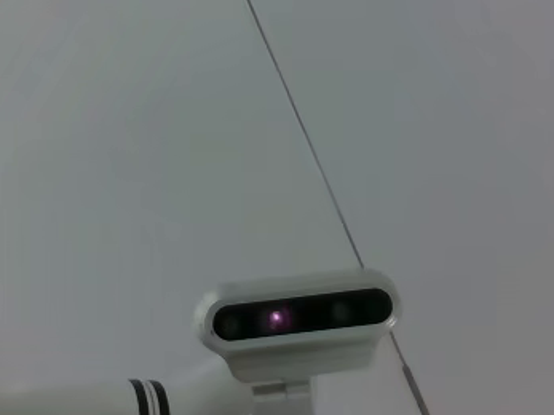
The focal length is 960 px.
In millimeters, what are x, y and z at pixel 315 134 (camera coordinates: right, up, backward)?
(33, 62, -827)

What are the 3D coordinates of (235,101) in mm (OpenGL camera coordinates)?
(-36, 91, -829)

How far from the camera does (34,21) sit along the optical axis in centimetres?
83.3

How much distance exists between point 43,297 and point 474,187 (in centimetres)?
37.6

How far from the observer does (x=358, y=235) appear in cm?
82.0

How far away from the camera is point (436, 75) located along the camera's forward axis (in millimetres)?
832

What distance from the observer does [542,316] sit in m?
0.819

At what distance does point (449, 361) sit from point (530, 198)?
15.1cm

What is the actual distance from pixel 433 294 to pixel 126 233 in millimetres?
262

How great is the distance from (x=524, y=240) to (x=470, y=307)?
0.072 meters

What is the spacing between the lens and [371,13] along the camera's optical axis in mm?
836

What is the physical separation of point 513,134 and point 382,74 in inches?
4.71

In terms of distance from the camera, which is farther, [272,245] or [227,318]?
[272,245]

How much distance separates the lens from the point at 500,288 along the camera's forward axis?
820 millimetres

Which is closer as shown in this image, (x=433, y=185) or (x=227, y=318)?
(x=227, y=318)

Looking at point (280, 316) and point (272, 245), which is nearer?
point (280, 316)

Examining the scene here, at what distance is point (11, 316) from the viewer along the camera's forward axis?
2.665 ft

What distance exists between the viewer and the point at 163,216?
2.690 feet

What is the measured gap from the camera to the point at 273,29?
0.834 meters

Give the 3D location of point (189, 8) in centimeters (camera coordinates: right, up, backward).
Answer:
(-7.6, 17.3, -83.5)

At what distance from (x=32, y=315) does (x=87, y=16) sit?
263 millimetres
